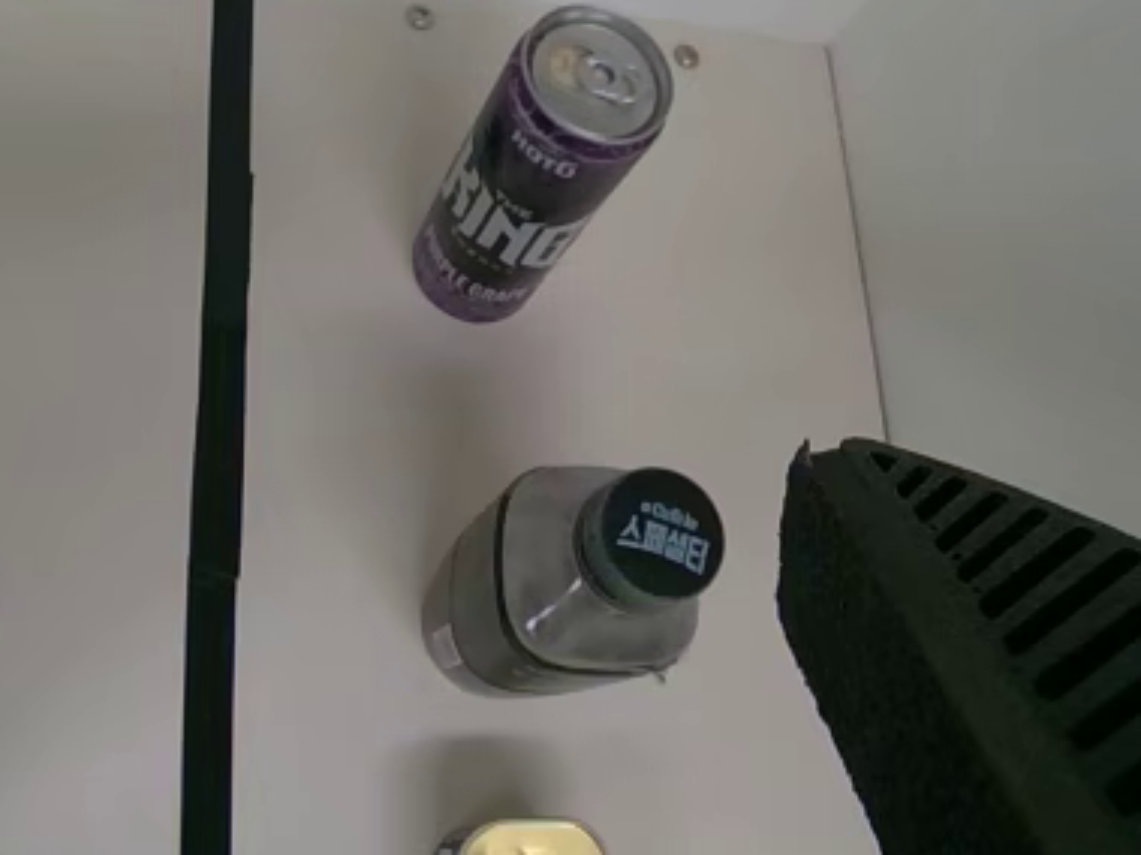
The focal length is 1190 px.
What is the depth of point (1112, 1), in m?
0.45
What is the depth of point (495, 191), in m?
0.43
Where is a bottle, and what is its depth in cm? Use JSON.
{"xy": [576, 576], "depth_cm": 34.4}
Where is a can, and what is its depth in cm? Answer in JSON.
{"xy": [576, 103], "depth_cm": 39.2}
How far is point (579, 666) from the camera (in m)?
0.36
